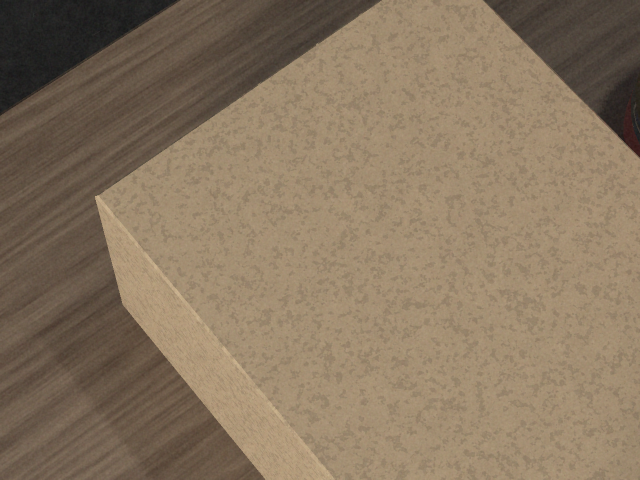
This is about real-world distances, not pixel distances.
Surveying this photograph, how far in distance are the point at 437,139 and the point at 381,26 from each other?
42mm

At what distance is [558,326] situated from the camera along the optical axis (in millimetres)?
476

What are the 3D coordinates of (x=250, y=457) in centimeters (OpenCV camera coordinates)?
(-2.2, 7.0, 54.2)

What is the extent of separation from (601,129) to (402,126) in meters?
0.060

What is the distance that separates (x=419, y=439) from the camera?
46.2 cm

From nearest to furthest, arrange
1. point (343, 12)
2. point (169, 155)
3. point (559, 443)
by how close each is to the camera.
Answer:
point (559, 443) → point (169, 155) → point (343, 12)

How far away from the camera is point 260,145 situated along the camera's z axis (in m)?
0.500

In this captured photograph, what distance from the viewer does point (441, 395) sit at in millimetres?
468

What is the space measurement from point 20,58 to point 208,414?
1.163ft

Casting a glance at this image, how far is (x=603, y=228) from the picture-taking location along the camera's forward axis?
1.605ft

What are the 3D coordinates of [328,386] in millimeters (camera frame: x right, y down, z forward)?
(2, 41, 468)

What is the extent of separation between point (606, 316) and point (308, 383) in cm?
8.7

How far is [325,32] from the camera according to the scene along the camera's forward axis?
615 mm

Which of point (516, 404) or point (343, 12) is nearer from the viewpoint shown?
point (516, 404)

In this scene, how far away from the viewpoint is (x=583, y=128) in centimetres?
50.3

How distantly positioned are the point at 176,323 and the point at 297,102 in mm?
76

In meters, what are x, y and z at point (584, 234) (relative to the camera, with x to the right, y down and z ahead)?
(0.077, -0.002, 0.488)

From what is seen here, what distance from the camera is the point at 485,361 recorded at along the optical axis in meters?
0.472

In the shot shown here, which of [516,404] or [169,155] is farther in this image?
[169,155]

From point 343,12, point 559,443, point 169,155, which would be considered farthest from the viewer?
point 343,12

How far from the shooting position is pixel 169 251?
1.592 ft

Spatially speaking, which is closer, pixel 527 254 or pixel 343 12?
pixel 527 254

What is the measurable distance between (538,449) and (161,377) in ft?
0.490
